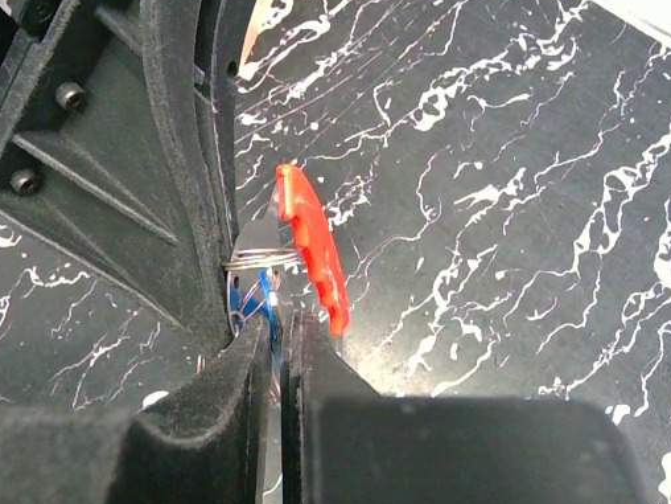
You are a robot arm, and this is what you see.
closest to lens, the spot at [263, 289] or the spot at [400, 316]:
The spot at [263, 289]
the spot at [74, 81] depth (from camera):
5.1 in
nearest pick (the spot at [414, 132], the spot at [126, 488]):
The spot at [126, 488]
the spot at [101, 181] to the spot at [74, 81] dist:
1.0 in
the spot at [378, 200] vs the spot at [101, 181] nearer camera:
The spot at [101, 181]
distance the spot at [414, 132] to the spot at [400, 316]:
6.0 in
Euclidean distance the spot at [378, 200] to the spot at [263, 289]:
10.4 in
